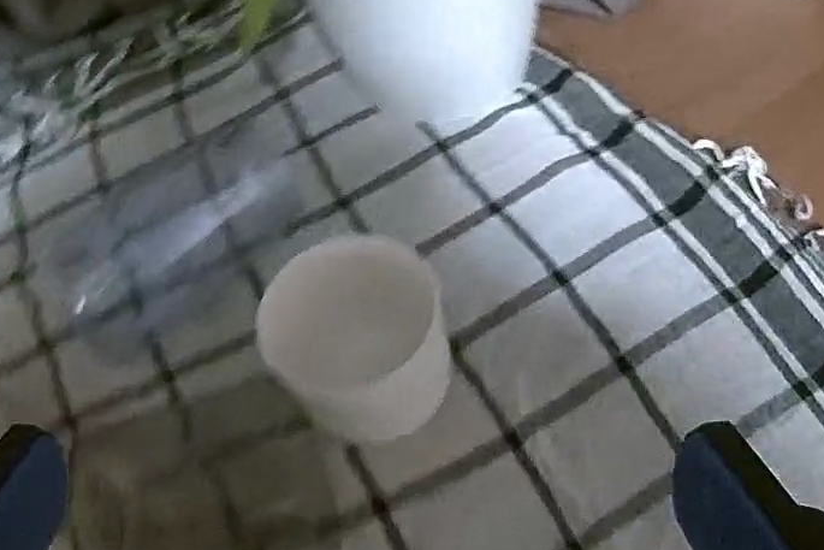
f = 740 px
Camera distance of the white cup?
Answer: 0.27 metres
Can you tell whether the white cup is broader than 0.2 metres?
Answer: no
